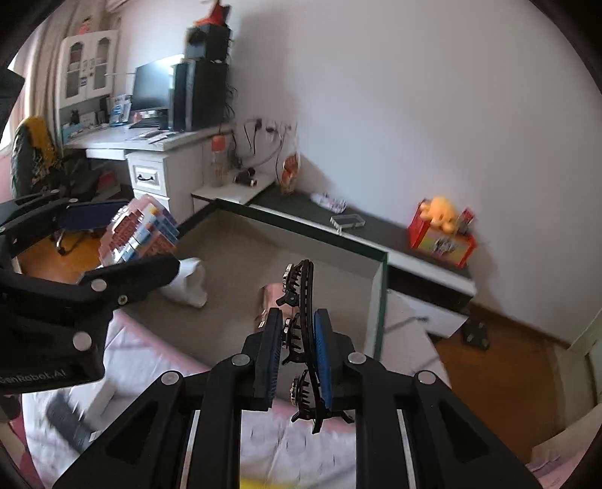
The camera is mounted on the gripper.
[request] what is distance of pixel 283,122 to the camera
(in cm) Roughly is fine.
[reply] 107 centimeters.
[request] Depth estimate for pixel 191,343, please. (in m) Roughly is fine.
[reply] 0.22 meters.
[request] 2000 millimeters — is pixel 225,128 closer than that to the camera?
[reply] Yes.
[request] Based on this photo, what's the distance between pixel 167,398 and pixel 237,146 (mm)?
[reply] 1377 millimeters.
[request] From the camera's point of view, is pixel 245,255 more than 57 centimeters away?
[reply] No.
